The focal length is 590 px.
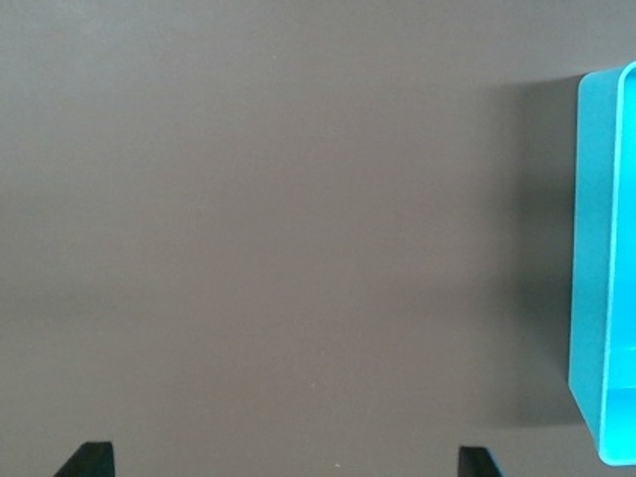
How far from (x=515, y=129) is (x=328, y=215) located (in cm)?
17.9

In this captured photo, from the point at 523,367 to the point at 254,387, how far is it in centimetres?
26.3

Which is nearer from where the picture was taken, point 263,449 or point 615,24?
point 615,24

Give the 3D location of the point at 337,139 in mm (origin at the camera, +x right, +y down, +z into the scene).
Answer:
(17, -86, 511)

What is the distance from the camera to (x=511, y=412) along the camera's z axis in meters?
0.57

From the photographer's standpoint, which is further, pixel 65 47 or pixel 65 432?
pixel 65 432

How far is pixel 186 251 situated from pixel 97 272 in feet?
0.29

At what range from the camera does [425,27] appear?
0.48m

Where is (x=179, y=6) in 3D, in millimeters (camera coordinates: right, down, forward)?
(-115, -193, 489)

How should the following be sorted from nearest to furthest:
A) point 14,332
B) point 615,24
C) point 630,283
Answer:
point 615,24 < point 630,283 < point 14,332

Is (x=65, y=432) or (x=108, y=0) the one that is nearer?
(x=108, y=0)

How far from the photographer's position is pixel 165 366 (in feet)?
1.90

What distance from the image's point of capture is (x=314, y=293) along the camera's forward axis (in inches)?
21.65

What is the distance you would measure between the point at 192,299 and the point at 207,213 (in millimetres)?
86

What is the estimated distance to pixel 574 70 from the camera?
48.4 cm

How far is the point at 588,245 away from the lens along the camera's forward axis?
0.48 m

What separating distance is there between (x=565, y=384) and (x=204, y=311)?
35.7 cm

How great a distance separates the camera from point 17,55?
1.662 ft

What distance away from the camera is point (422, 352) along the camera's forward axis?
22.05 inches

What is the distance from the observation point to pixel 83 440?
0.61 m

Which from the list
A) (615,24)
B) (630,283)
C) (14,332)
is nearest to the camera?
(615,24)

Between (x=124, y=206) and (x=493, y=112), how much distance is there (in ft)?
1.11

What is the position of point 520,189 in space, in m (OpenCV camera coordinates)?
(0.179, -0.043, 0.513)
